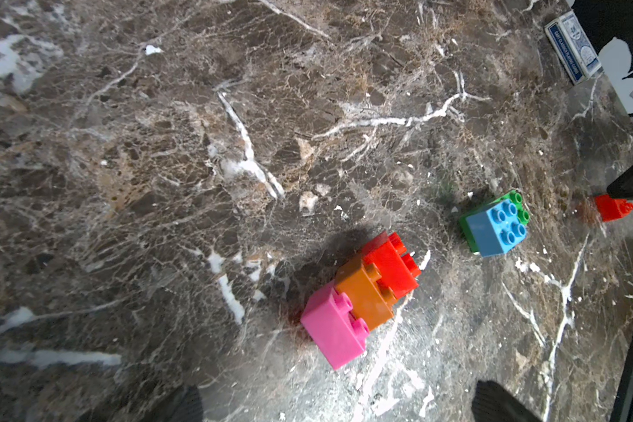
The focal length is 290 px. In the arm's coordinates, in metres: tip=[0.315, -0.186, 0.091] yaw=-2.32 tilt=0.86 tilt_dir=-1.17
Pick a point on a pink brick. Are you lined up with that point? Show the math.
Pink brick: pixel (338, 333)
Spot straight below the gripper: (273, 366)
Gap right in the image ~ 0.025 m
Gap up in the image ~ 0.016 m
Image right, in the arm's axes = (cos(yaw), sin(yaw)) = (cos(-2.32), sin(-2.32)) = (-0.681, -0.732)
Image up, in the arm's axes = (-sin(yaw), cos(yaw)) = (0.732, -0.681)
Move = gap right * image right + gap up * image up = 0.025 * (-0.681, -0.732) + 0.016 * (0.732, -0.681) = (-0.005, -0.029) m
Goal = tip + move = (0.315, -0.186) + (-0.005, -0.029) = (0.310, -0.215) m
Length of the move = sqrt((-0.005)**2 + (-0.029)**2) = 0.029 m
Lined up (within 0.02 m)? 0.029 >= 0.02, so no
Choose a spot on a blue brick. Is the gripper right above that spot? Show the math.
Blue brick: pixel (495, 228)
Spot straight below the gripper: (273, 366)
Gap right in the image ~ 0.152 m
Gap up in the image ~ 0.083 m
Image right, in the arm's axes = (cos(yaw), sin(yaw)) = (cos(-2.32), sin(-2.32)) = (-0.681, -0.732)
Image up, in the arm's axes = (-sin(yaw), cos(yaw)) = (0.732, -0.681)
Move = gap right * image right + gap up * image up = 0.152 * (-0.681, -0.732) + 0.083 * (0.732, -0.681) = (-0.043, -0.168) m
Goal = tip + move = (0.315, -0.186) + (-0.043, -0.168) = (0.272, -0.354) m
Length of the move = sqrt((-0.043)**2 + (-0.168)**2) = 0.173 m
Lined up (within 0.02 m)? 0.173 >= 0.02, so no
